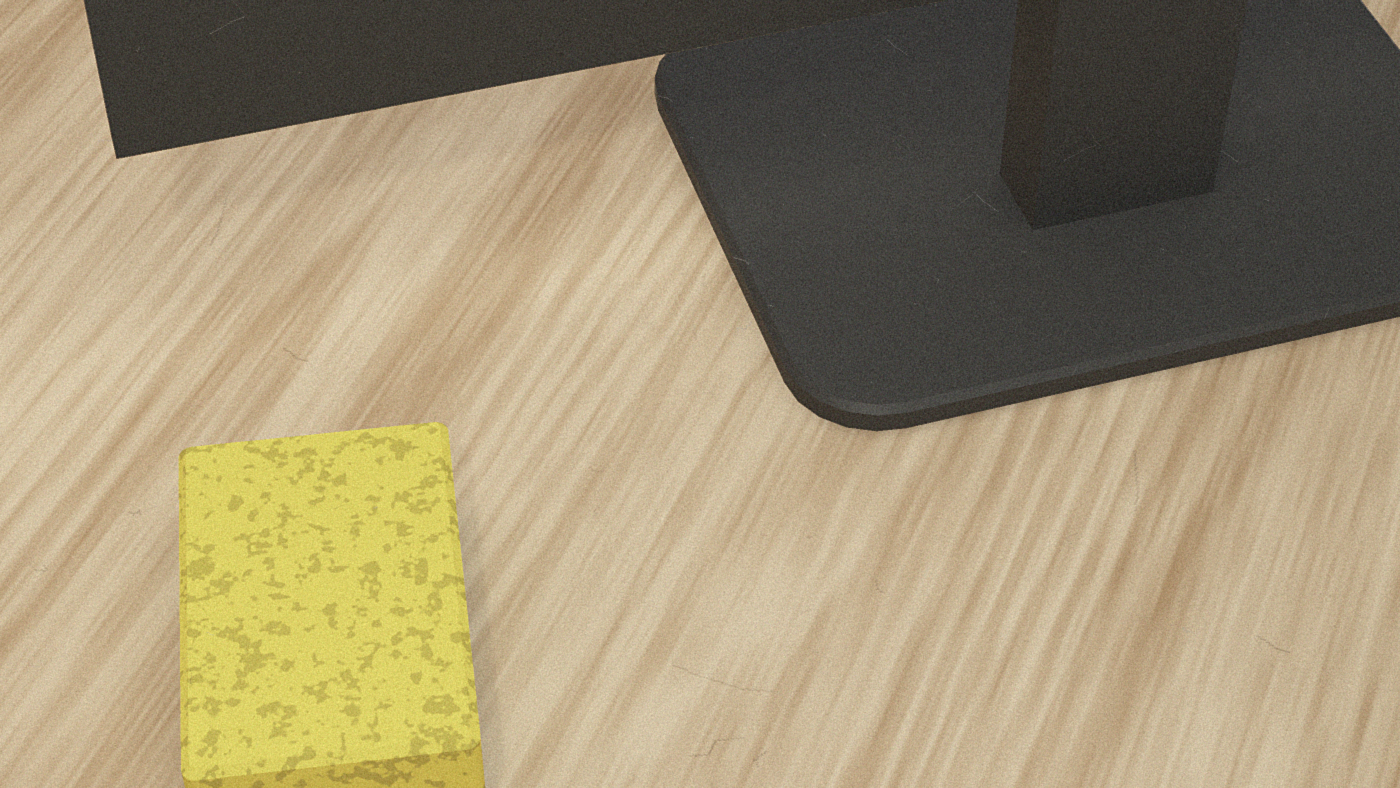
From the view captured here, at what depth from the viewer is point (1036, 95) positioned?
72.4cm

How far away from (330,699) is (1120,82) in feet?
0.898

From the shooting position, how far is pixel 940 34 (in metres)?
0.811

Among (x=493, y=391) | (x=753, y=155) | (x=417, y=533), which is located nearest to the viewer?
(x=417, y=533)

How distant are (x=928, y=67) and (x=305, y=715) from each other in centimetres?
30.5

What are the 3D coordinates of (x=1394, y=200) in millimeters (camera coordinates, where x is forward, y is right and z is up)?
(758, 196, 55)

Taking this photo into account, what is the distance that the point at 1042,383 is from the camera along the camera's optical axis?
0.711 m

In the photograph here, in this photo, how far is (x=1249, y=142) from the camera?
2.546 feet

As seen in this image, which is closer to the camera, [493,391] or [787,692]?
[787,692]

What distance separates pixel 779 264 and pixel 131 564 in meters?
0.194

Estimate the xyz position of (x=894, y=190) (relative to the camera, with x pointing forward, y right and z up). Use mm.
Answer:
(761, 55, 58)

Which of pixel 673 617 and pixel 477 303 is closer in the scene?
pixel 673 617

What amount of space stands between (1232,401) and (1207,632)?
81 mm

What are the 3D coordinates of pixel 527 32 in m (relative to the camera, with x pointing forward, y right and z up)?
(0.682, -0.044, 0.092)

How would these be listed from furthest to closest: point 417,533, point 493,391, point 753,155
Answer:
point 753,155
point 493,391
point 417,533

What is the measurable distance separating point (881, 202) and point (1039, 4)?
80mm

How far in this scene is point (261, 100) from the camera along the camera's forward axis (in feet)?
2.204

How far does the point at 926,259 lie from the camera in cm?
74.1

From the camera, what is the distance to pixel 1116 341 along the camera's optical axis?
719mm

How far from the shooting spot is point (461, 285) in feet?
2.455

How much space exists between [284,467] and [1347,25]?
36.2 centimetres

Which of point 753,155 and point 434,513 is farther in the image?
point 753,155

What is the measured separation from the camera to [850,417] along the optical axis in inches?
27.73
